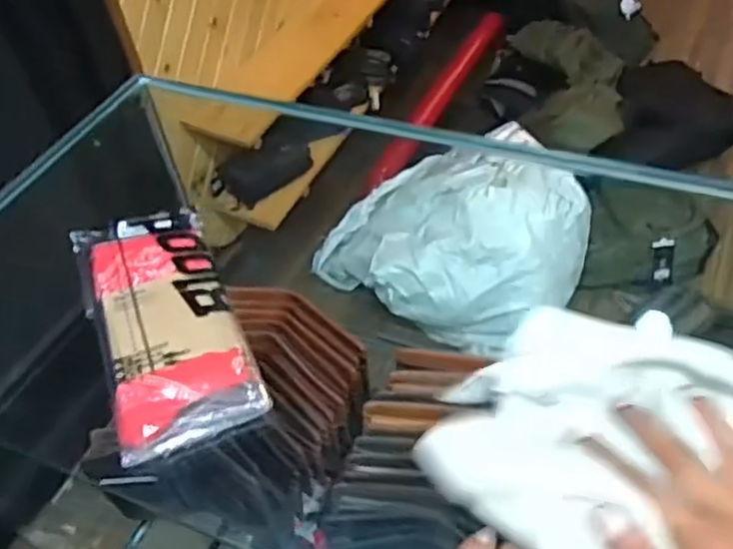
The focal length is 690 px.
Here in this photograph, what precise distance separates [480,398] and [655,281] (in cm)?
162.4

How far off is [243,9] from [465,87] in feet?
3.14

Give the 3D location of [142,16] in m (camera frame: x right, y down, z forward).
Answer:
(-0.456, -0.526, 1.413)

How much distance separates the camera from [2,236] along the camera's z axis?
3.956ft

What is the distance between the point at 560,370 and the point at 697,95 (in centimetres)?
197.7

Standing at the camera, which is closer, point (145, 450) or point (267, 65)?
point (145, 450)

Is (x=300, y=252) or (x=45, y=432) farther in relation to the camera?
(x=300, y=252)

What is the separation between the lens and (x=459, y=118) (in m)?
2.35

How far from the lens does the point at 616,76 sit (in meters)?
2.24

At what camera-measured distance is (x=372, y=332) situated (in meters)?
2.01

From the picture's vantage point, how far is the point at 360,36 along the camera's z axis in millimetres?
2104

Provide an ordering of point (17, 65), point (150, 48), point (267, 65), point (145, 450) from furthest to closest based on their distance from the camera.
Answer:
point (267, 65)
point (150, 48)
point (17, 65)
point (145, 450)

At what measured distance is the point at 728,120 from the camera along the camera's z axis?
211.7 cm

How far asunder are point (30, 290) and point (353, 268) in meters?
0.80

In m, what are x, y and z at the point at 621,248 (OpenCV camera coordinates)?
(0.690, -0.072, 1.877)

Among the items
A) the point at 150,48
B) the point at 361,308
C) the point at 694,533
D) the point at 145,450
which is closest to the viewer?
the point at 694,533

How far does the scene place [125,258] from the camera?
1.675 ft

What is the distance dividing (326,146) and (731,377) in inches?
60.48

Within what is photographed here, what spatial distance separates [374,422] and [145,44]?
1.10m

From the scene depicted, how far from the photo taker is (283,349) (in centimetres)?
72.3

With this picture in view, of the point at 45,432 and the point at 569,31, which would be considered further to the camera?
the point at 569,31

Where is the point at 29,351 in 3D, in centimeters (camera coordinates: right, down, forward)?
(-68.9, 15.8, 141.9)

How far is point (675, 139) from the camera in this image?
2075 millimetres
